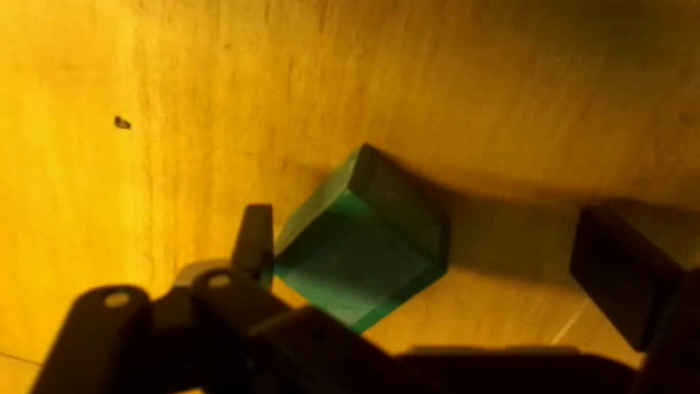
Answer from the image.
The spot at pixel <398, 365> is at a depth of 0.083 m.
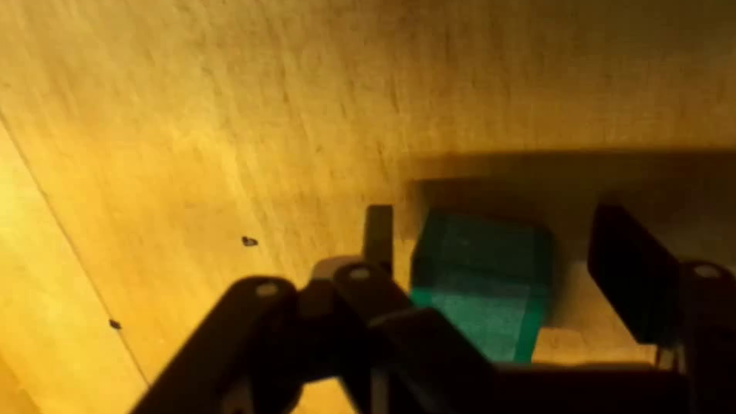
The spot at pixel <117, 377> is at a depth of 0.289 m.
